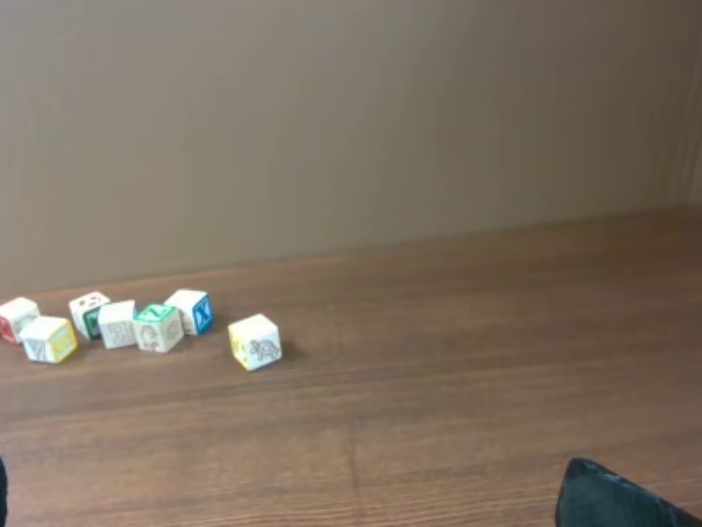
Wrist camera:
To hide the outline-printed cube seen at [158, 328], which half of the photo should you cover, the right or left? left
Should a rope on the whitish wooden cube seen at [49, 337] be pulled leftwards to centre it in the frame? no
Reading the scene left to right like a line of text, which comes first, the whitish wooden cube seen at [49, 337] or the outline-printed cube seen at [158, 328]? the whitish wooden cube
